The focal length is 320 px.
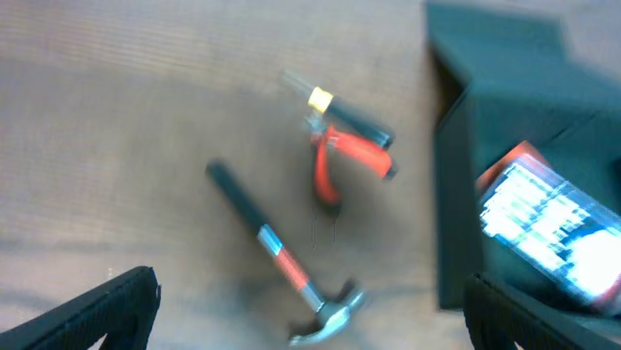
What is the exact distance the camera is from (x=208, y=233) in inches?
10.84

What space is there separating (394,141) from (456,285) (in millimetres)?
155

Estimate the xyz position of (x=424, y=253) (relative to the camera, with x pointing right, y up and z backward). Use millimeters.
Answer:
(101, -70, -285)

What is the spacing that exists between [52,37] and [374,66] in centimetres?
37.2

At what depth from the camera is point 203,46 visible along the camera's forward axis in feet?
1.210

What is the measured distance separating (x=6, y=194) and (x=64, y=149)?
0.190ft

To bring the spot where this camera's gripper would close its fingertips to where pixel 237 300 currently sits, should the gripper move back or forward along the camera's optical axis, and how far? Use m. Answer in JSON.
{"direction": "forward", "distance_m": 0.159}

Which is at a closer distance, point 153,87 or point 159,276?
point 159,276

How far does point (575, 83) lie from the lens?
1.055 ft

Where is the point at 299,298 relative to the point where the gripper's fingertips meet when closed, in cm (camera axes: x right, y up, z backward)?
(-1.1, -6.7, -16.3)

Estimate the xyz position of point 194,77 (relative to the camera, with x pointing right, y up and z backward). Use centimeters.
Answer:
(-13.2, 10.9, -34.8)

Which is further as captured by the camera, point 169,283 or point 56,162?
point 56,162

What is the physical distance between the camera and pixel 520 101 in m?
0.283

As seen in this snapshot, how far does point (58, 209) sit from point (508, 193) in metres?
0.402

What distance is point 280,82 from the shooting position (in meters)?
0.356

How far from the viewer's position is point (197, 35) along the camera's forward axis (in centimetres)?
37.6

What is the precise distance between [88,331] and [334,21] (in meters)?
0.419

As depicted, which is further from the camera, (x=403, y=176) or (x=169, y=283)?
(x=403, y=176)

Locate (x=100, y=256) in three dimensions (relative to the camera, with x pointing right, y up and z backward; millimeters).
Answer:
(-177, -67, -260)

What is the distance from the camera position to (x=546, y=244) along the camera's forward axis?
0.271m

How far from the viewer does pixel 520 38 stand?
1.396 ft

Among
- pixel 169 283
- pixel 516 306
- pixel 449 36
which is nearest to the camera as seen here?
pixel 516 306

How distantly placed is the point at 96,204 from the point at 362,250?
240 mm

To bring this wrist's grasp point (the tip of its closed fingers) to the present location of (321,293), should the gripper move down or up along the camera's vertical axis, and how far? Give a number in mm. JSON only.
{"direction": "down", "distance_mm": 64}

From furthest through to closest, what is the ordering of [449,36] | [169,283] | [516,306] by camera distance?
[449,36], [169,283], [516,306]

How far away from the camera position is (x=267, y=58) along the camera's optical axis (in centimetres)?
36.9

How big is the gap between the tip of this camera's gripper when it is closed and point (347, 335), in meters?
0.183
